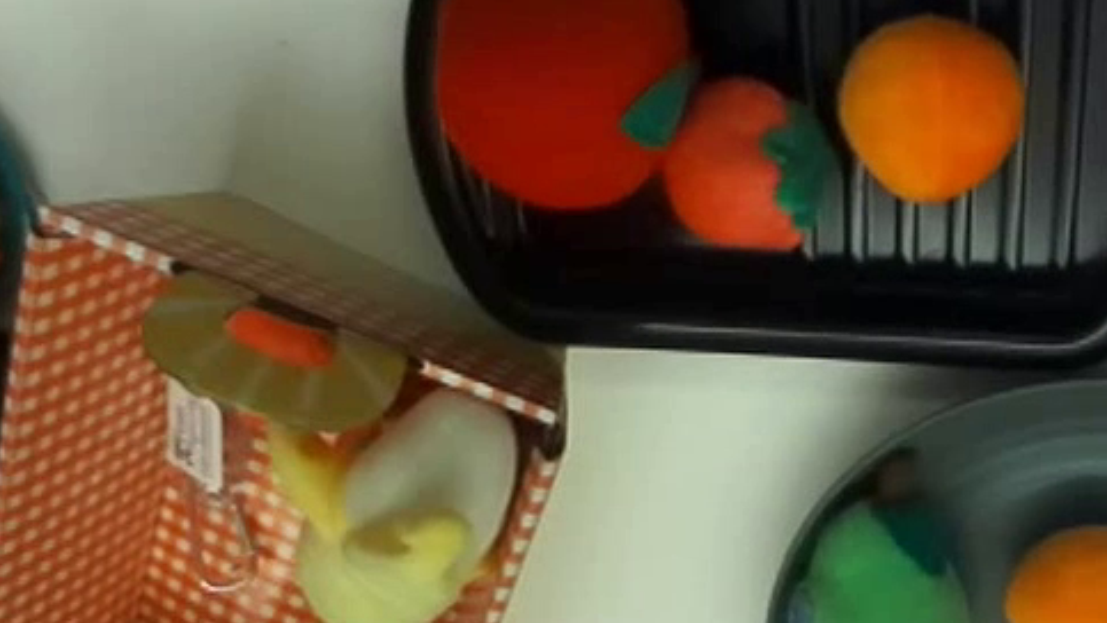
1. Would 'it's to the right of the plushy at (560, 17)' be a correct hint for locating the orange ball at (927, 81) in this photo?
yes
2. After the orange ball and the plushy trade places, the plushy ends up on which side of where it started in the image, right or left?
right
